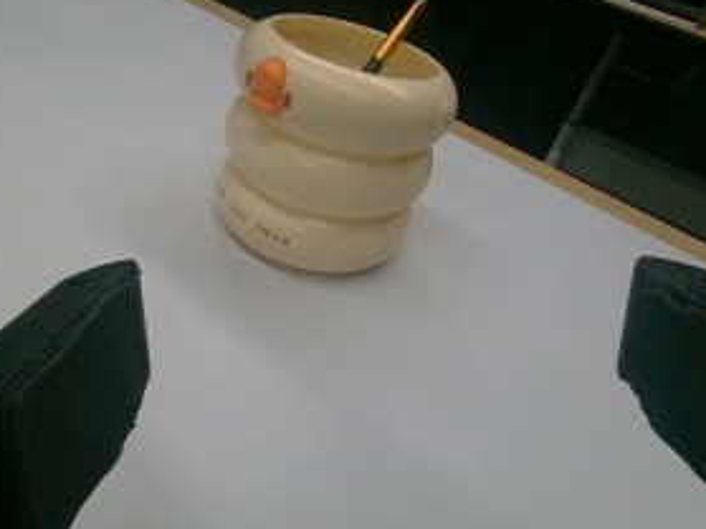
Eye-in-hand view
Input: Find the true width of the cup seen at (332,150).
(A) 3.8 inches
(B) 12.1 inches
(C) 6.8 inches
(D) 21.7 inches
Output: (A) 3.8 inches
